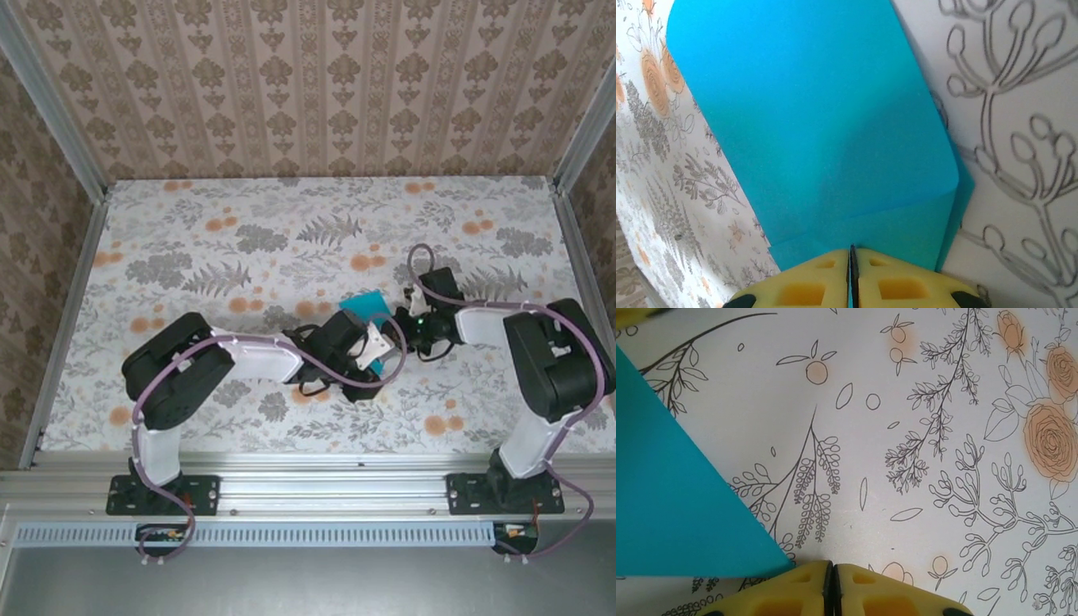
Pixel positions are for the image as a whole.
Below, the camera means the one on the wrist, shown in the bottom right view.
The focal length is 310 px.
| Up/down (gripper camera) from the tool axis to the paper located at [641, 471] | Up. |
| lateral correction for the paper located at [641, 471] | Left. |
